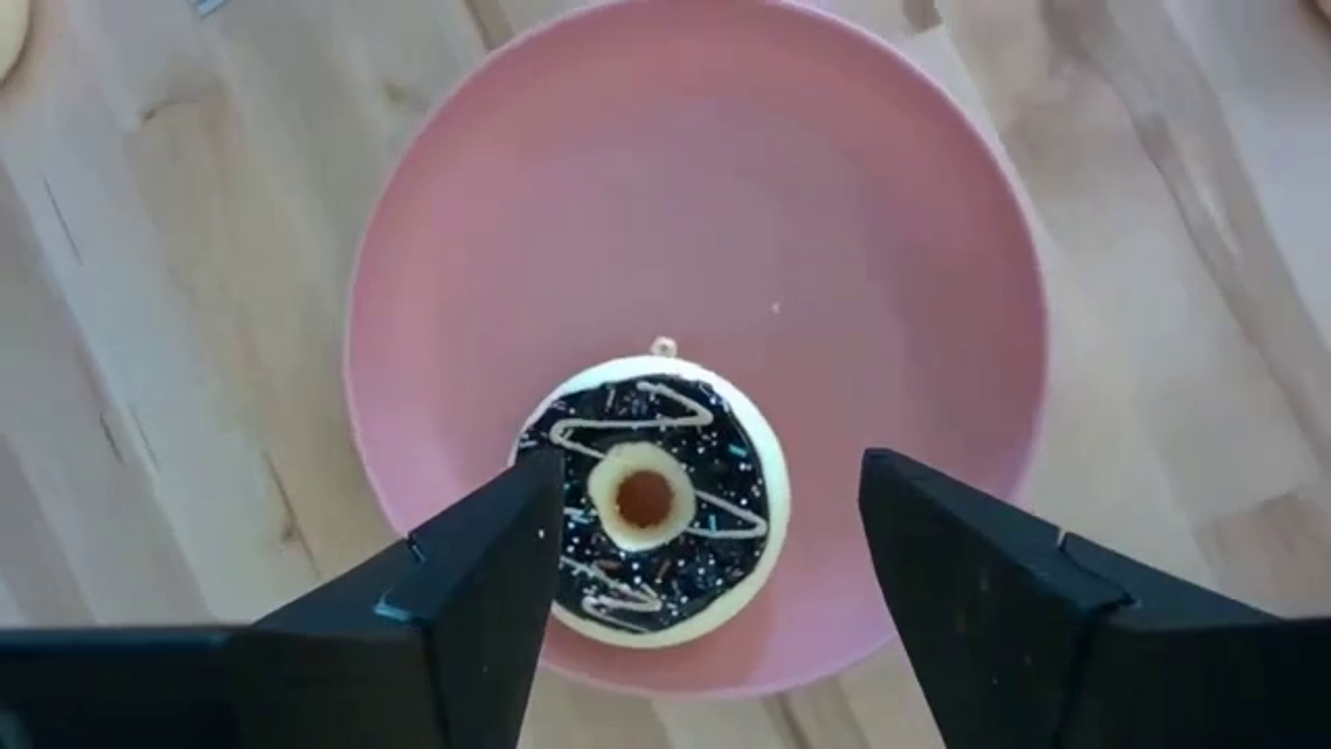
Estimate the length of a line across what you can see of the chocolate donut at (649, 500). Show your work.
True span ≈ 8.1 cm
Edges: (623, 360), (696, 635)
Apparent span = √((696 - 623)² + (635 - 360)²) = 285 px
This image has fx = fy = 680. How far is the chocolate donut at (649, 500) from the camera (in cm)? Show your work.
Distance = focal length × true span / apparent span = 680 × 8.1 / 285 = 19.3 cm
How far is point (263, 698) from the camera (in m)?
0.036
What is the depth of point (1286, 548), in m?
0.202
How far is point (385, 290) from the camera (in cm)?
20.5
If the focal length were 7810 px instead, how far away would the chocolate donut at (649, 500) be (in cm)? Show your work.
Distance = focal length × true span / apparent span = 7810 × 8.1 / 285 = 222.0 cm
